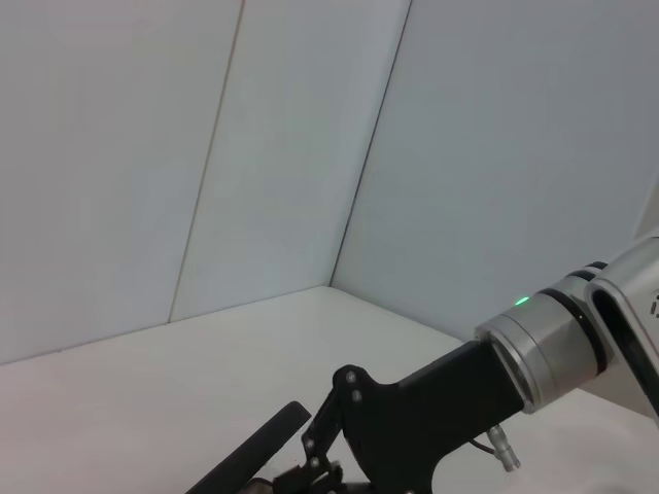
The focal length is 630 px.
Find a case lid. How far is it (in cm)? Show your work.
Position in the image: (252, 453)
Edges: (240, 444), (260, 468)
Apparent span = √((260 − 240)² + (468 − 444)²) = 31 px
Physical span ≈ 1.6 cm
Depth = focal length × physical span ÷ apparent span = 630 × 1.6 ÷ 31 = 32.5 cm
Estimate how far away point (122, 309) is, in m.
0.602
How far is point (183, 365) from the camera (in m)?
0.594
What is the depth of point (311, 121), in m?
0.791
